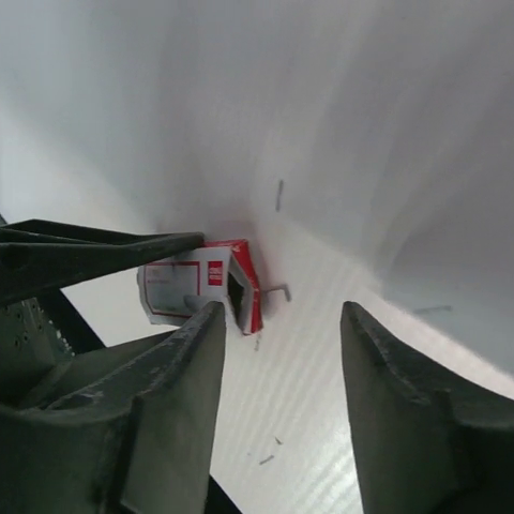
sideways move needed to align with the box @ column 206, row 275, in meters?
Left: 0.032 m.
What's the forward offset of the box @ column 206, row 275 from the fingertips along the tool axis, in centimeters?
3.4 cm.
